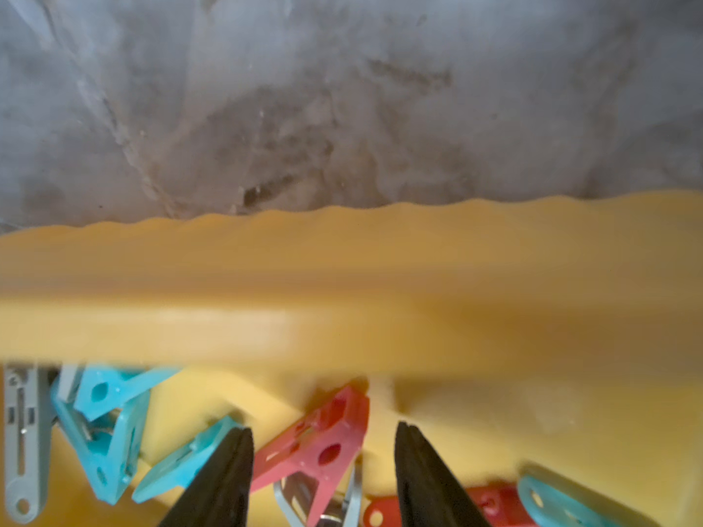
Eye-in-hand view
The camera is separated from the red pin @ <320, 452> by 9.7cm.
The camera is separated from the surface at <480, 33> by 7.1cm.
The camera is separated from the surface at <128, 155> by 8.6cm.
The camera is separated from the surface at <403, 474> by 9.2cm.
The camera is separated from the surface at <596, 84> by 7.3cm.
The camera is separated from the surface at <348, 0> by 7.0cm.
